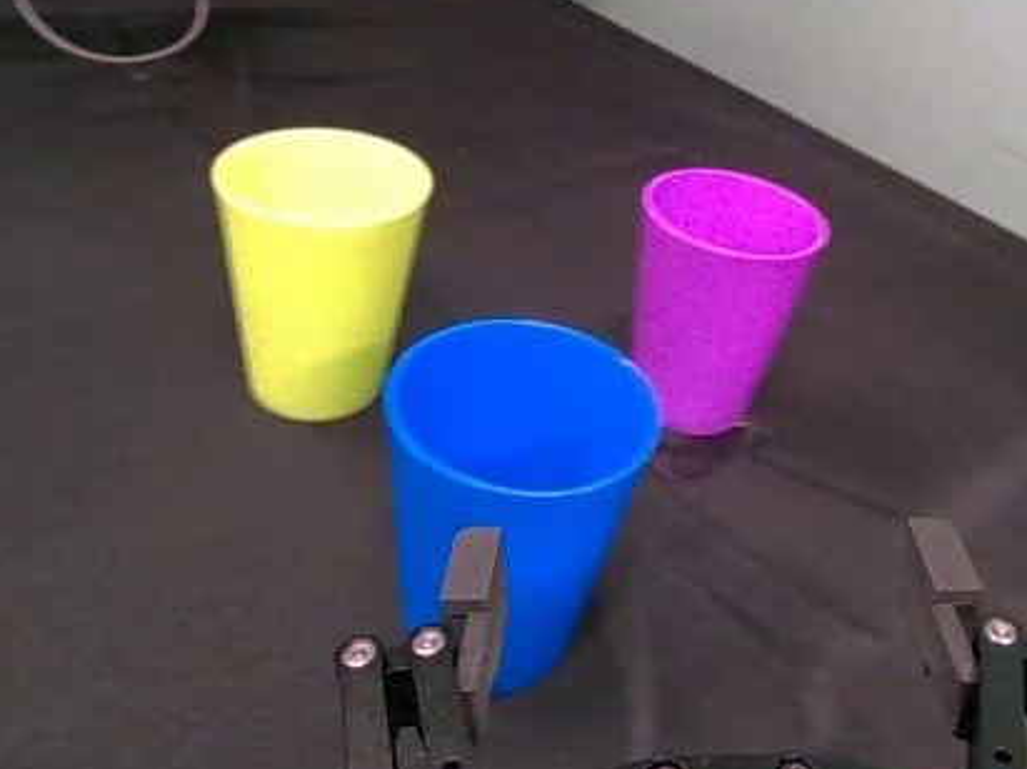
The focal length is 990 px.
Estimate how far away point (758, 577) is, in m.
0.305
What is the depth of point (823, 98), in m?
0.951
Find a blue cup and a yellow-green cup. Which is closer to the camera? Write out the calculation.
Blue cup: pixel (523, 425), depth: about 27.7 cm
Yellow-green cup: pixel (328, 188), depth: about 33.2 cm
Comparison: 27.7 < 33.2
Answer: blue cup
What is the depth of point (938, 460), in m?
0.374
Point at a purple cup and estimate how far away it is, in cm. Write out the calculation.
Location: (690, 328)
Opposite edges: (640, 267), (783, 334)
Size in pixels = sqrt((783 - 640)^2 + (334 - 267)^2) = 158 px
Real size: about 5.4 cm
Depth = focal length * real size / size in pixels = 990 * 5.4 / 158 = 33.8 cm
